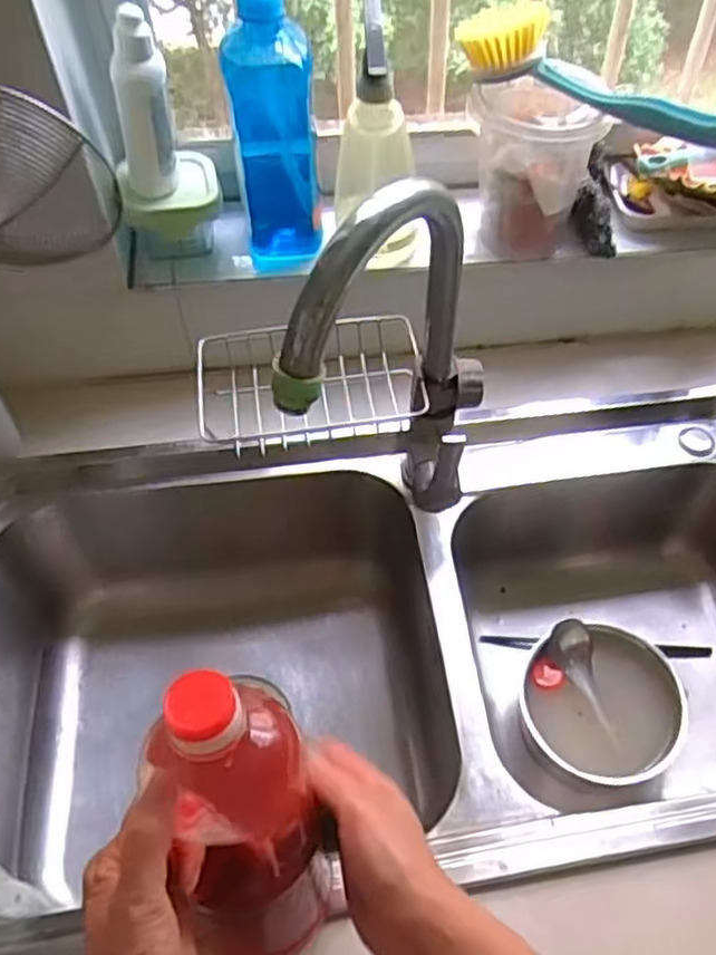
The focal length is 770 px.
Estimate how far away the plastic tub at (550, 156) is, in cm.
72.9
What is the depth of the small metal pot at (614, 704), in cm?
75.7
